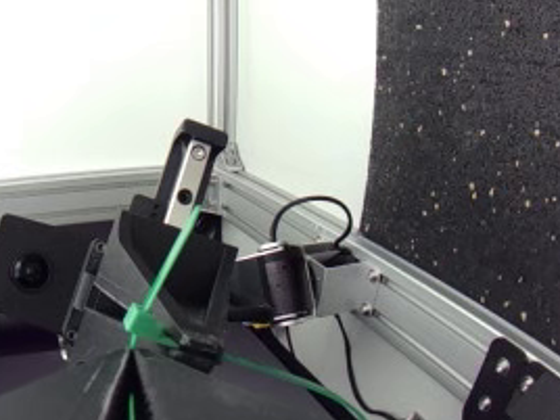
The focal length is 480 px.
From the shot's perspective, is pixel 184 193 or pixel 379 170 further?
pixel 379 170

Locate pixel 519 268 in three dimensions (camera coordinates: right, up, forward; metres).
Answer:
(0.210, -0.045, 0.371)

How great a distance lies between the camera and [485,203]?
39.9 centimetres

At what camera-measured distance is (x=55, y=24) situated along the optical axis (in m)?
0.642

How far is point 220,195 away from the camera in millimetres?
808

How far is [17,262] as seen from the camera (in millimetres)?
180

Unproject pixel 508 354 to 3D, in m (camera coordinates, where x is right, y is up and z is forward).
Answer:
(0.196, -0.110, 0.347)

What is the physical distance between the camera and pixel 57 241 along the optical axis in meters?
0.186

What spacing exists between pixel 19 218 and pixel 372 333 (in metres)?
0.460

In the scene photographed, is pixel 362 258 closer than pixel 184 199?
No

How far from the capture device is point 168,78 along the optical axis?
77.0 centimetres

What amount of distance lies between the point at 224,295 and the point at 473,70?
337 mm

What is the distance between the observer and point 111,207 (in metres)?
0.734

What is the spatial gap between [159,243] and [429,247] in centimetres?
35.2

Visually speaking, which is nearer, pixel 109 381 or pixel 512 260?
pixel 109 381

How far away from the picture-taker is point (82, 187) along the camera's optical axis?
2.288 ft

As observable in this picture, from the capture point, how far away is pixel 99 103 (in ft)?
2.358

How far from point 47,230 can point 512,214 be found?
1.168ft

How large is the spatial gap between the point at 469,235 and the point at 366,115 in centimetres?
18.9

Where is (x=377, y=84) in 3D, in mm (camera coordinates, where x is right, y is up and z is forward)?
(110, 133, 498)

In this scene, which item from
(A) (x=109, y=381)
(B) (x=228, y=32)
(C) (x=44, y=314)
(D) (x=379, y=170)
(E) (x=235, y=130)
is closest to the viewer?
(A) (x=109, y=381)

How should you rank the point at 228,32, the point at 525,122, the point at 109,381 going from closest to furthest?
the point at 109,381 < the point at 525,122 < the point at 228,32

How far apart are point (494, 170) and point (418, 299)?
0.472 feet
